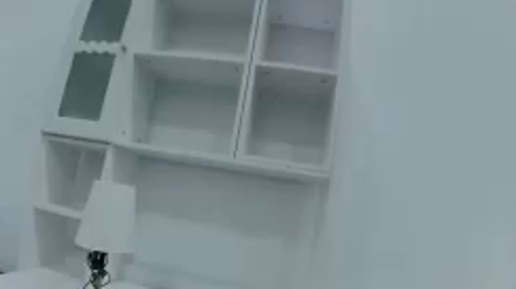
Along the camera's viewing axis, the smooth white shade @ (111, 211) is 30.3 inches out.
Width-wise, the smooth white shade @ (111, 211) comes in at 5.1 inches.
